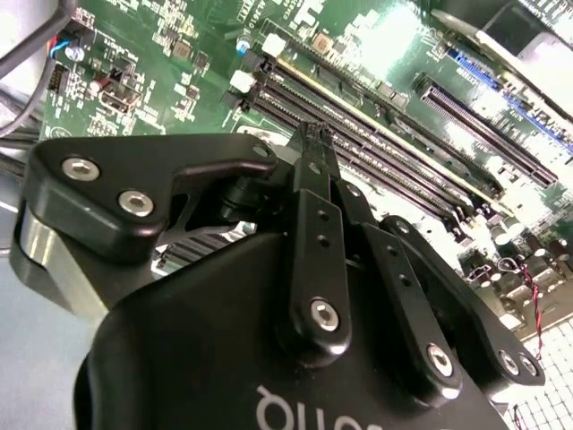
- Depth of the spot at pixel [571, 253] from the viewer in centimeters?
- I'd say 21.0cm.
- From where this photo was taken, how far away is the spot at pixel [349, 269] in centimeters?
- Approximately 9.8cm.
- Is it the case that the spot at pixel [47, 391] lies farther from the camera than the spot at pixel [503, 304]? Reply YES or NO.
- NO
- How far into the scene is the spot at pixel [568, 347], counting from the camera in centimeters?
- 19.8cm, roughly.
- What's the camera depth reading for the spot at pixel [259, 125] in centimeters?
- The spot at pixel [259, 125] sits about 18.2cm away.
